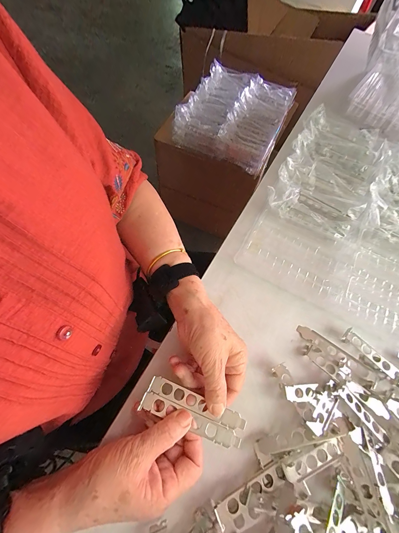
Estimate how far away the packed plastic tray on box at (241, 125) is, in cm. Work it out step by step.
Endpoints: (176, 105), (275, 143)
Actual span ≈ 40.0 cm
Span in pixels = √((275 − 176)² + (143 − 105)²) = 106 px
Focal length ≈ 230 px
Depth = focal length × actual span / span in pixels = 230 × 40.0 / 106 = 86.8 cm
